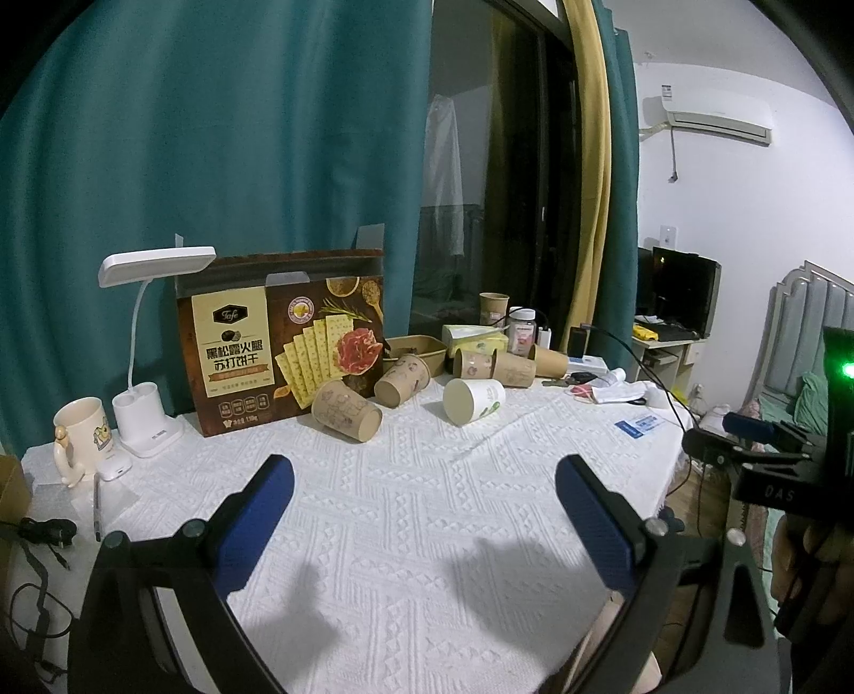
Suppose a toy car drives from the cracker box at x=274, y=326 straight to the photo's left side. Does it have to cross the middle of the photo? Answer: no
If you could just squeeze the cracker box at x=274, y=326 through an opening, would the brown paper cup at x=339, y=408 make it through that same opening? Answer: yes
Suppose the brown paper cup exactly fills one box and the cracker box at x=274, y=326 exactly fills another. Which box holds the cracker box at x=274, y=326, the smaller box or the bigger box? Answer: the bigger box
